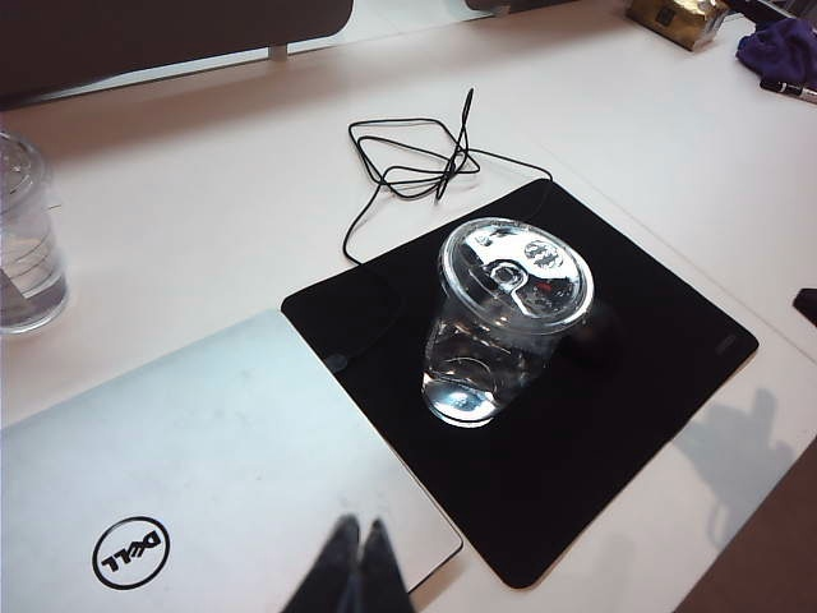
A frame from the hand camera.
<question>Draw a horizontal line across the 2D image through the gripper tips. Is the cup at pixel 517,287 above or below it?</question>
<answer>In the 2D image, the cup at pixel 517,287 is above the gripper tips.</answer>
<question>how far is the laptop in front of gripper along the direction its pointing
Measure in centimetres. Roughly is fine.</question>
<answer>About 20 cm along the axis.</answer>
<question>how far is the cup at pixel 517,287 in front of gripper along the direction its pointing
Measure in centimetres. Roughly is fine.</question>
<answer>About 24 cm along the axis.</answer>
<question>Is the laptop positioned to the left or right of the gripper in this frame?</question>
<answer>Left, as far as I can tell.</answer>
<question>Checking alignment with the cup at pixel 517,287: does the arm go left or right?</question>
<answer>Right, no doubt.</answer>
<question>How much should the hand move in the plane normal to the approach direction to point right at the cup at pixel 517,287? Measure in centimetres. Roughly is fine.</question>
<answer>It's 7 cm right and 8 cm down.</answer>
